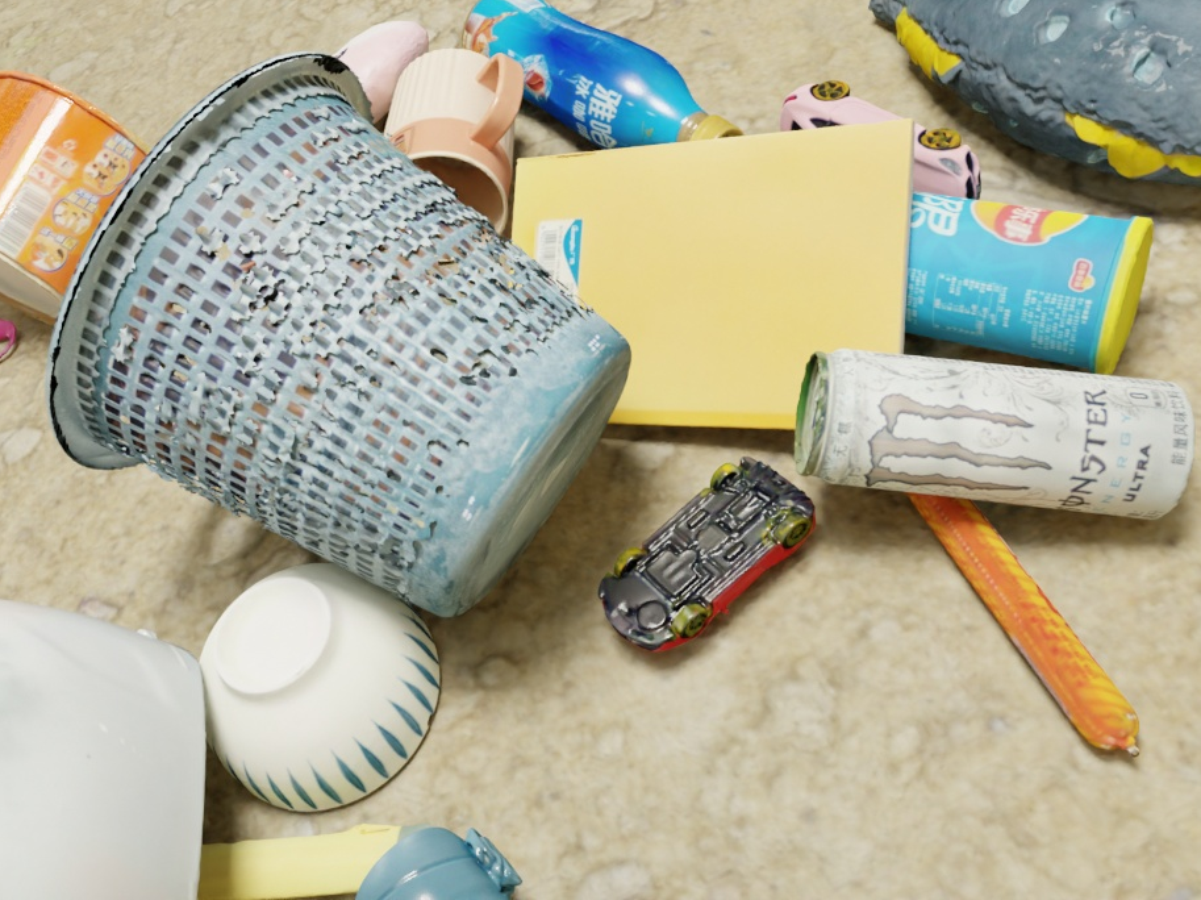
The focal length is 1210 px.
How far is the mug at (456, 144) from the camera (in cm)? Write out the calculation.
Endpoints: (504, 55), (504, 236)
Actual span ≈ 10.9 cm
Span in pixels = 236 - 55 = 181 px
Distance from the camera = focal length * actual span / span in pixels = 1210 * 10.9 / 181 = 72.9 cm
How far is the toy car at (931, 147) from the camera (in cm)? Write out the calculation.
Endpoints: (786, 96), (980, 180)
Actual span ≈ 11.3 cm
Span in pixels = sqrt((980 - 786)^2 + (180 - 96)^2) = 211 px
Distance from the camera = focal length * actual span / span in pixels = 1210 * 11.3 / 211 = 64.8 cm
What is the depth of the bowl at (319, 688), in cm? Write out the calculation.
Endpoints: (319, 564), (319, 811)
Actual span ≈ 11.5 cm
Span in pixels = 811 - 564 = 247 px
Distance from the camera = focal length * actual span / span in pixels = 1210 * 11.5 / 247 = 56.3 cm
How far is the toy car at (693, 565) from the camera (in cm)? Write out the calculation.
Endpoints: (620, 635), (790, 482)
Actual span ≈ 10.4 cm
Span in pixels = sqrt((790 - 620)^2 + (635 - 482)^2) = 229 px
Distance from the camera = focal length * actual span / span in pixels = 1210 * 10.4 / 229 = 55.0 cm
